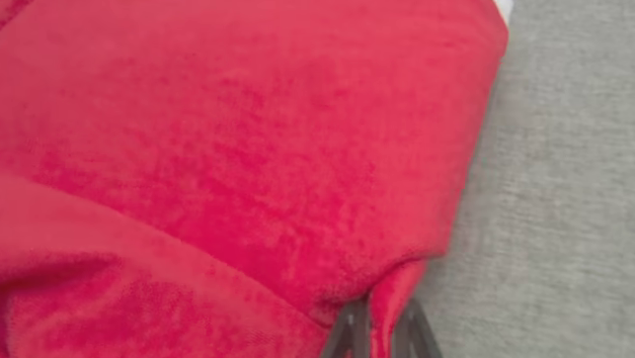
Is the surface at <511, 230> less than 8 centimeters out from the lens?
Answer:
No.
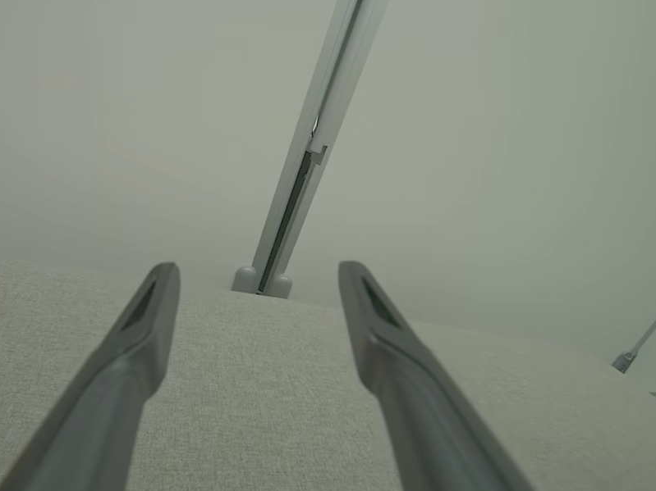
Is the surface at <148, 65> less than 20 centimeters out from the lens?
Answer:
No.
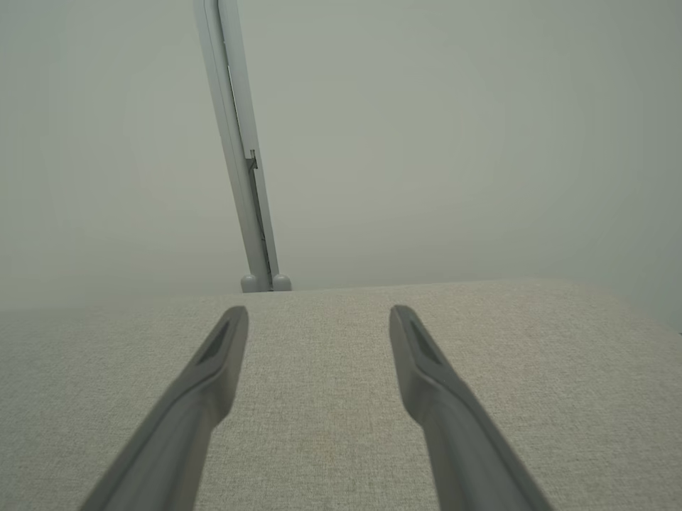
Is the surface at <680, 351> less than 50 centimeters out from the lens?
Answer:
Yes.
